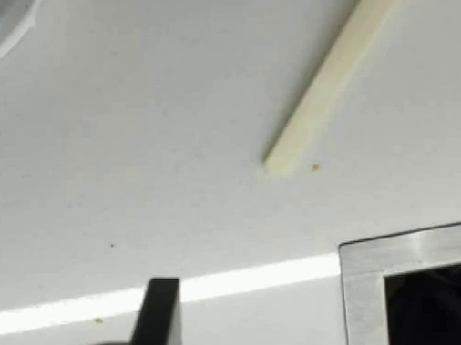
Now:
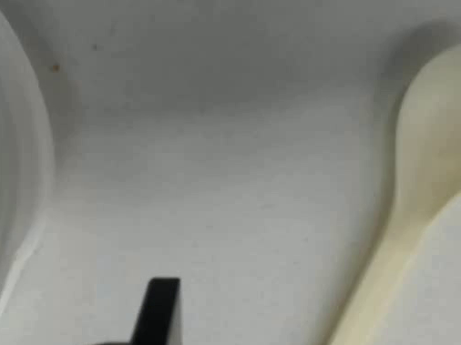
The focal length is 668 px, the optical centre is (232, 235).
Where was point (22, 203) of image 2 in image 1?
out of view
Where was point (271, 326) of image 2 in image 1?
[275, 41]
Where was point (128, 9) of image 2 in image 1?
out of view
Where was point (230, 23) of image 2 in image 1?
out of view
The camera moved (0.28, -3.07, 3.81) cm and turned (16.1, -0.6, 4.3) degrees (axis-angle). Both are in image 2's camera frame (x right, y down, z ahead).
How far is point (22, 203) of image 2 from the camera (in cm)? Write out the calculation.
Same point in image 1: out of view, so can't triangulate
Depth by eye: about 19.0 cm
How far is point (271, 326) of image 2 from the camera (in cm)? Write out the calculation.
Same point in image 1: (275, 41)
Lens distortion: small
Without the rotation = (275, 41) rotated by (-16.1, 0.6, -4.3) degrees = (273, 231)
Parallax in y = 231 - 326 = -95 px
Pixels from centre = 231 - 235 = -4 px
Depth = (focal length * move down - pixels from centre * move ahead) / parallax = (668 * (-3.07) - (-4) * 3.81) / (-95) = (-2050.76 - (-15.24)) / (-95) = -2035.52 / (-95) = 21.4 cm
